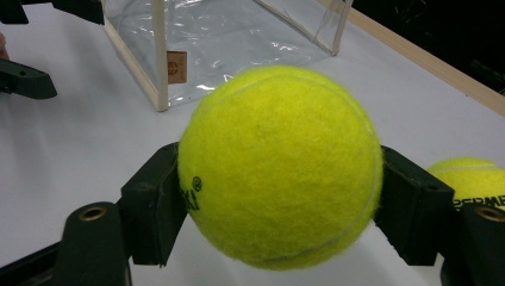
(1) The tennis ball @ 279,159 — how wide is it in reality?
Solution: Probably around 56 mm.
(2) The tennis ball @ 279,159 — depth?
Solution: Close to 63 mm.
